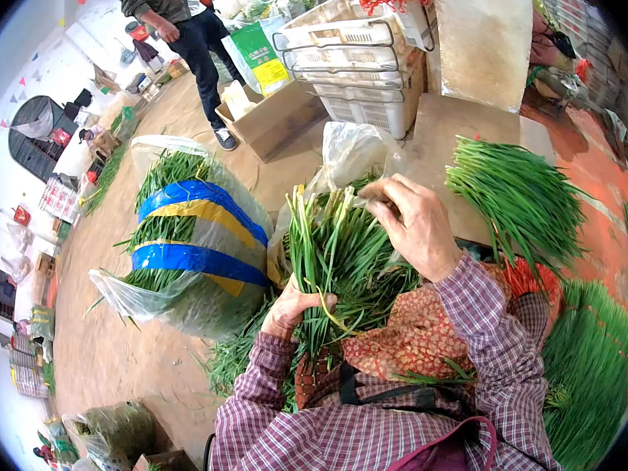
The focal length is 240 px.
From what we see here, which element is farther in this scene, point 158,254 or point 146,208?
point 146,208

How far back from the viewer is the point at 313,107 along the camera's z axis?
109.2 cm

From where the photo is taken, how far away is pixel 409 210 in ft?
0.750

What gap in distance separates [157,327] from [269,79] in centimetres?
148.4

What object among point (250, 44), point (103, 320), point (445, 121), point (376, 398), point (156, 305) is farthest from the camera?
point (103, 320)

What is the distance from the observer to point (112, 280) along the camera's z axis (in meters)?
0.411

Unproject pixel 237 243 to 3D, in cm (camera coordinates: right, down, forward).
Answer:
(-20.9, 2.2, 64.2)

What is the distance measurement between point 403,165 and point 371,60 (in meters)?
0.457

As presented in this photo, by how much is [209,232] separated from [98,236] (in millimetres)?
2456

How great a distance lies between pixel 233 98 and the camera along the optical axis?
998 millimetres

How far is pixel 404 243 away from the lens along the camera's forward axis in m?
0.239

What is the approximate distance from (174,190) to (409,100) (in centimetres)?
92.6

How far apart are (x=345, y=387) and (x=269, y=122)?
1099 mm

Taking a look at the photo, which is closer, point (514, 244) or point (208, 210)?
point (514, 244)

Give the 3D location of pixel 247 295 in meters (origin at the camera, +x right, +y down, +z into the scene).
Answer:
(-0.208, 0.188, 0.727)

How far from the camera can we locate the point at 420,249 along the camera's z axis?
0.227m

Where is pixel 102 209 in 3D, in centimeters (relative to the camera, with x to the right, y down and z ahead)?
(-268.0, -34.4, 217.4)

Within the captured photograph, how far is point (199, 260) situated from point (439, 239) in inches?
20.07

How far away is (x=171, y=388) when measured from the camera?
0.894 meters

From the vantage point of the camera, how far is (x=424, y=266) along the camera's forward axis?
228 mm

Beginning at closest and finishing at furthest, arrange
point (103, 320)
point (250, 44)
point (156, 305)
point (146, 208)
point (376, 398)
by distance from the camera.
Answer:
point (376, 398), point (156, 305), point (146, 208), point (250, 44), point (103, 320)

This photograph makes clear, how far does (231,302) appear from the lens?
2.126 feet

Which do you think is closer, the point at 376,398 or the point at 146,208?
the point at 376,398
